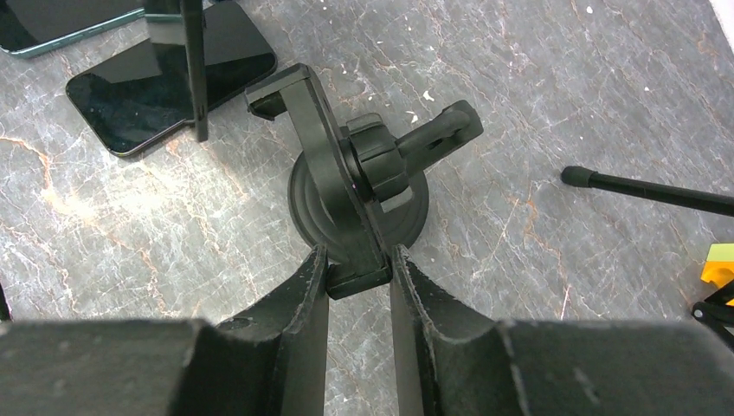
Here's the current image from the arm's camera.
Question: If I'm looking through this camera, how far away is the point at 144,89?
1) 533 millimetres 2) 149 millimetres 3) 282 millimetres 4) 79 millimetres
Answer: 3

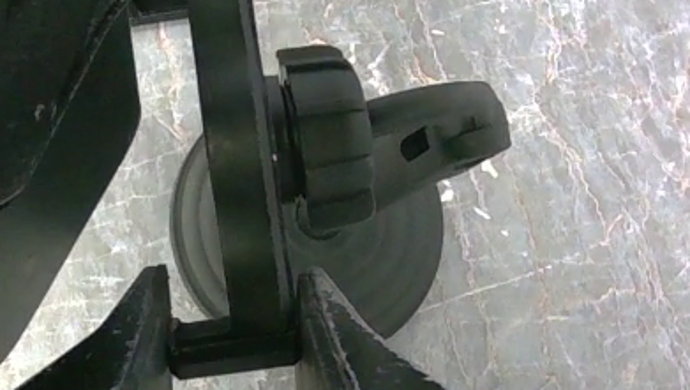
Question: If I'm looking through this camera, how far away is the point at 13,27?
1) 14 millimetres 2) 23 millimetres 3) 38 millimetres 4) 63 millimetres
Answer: 4

